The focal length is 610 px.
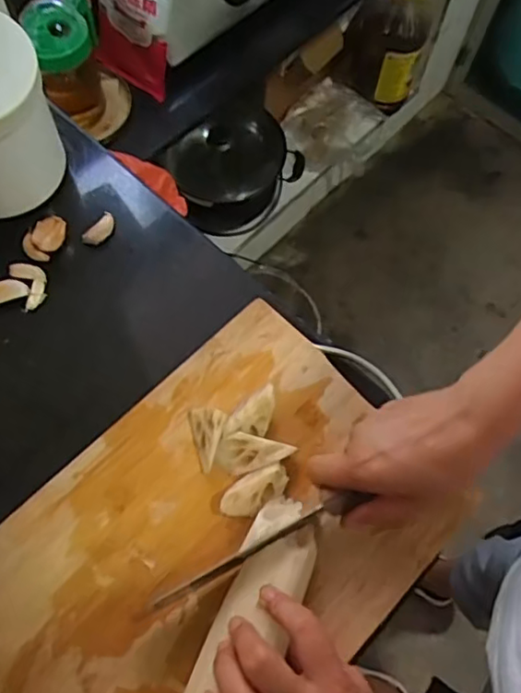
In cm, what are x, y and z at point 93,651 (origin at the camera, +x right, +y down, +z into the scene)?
(-11.2, 20.5, 41.1)

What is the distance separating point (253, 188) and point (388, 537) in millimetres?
960

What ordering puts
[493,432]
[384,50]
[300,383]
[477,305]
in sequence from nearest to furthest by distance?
1. [493,432]
2. [300,383]
3. [384,50]
4. [477,305]

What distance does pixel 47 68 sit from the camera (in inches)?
26.84

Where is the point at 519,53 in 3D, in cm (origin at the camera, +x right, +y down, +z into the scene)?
(62.4, -70.5, 148.2)

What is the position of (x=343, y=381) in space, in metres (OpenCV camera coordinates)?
(0.067, 0.029, 0.498)

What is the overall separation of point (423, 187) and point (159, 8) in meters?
0.977

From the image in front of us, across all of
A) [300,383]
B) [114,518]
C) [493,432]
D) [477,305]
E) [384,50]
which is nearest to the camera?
[493,432]

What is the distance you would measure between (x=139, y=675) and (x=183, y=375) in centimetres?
21.3

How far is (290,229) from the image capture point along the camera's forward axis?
1396 millimetres

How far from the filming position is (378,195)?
4.936 feet

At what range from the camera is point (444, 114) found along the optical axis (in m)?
1.604

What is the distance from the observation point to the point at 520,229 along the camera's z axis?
1.520 metres

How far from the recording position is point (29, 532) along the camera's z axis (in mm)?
435

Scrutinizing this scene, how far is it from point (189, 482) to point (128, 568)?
73 mm

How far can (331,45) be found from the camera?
120.5cm

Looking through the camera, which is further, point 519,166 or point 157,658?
point 519,166

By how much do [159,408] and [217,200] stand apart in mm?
829

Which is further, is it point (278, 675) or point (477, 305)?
point (477, 305)

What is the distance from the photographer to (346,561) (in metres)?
0.447

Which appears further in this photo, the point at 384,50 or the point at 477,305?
the point at 477,305

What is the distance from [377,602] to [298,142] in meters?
1.106

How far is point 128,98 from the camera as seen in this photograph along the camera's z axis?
2.672 feet
